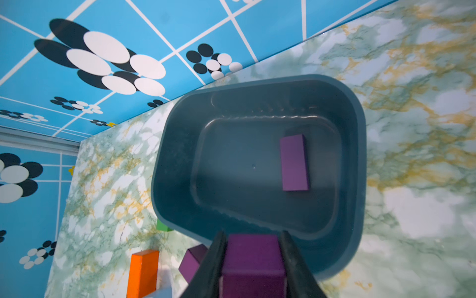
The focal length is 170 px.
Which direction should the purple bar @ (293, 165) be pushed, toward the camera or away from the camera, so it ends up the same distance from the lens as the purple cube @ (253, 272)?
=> toward the camera
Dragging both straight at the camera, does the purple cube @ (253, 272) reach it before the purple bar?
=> yes
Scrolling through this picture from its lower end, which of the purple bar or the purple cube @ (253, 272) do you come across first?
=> the purple cube
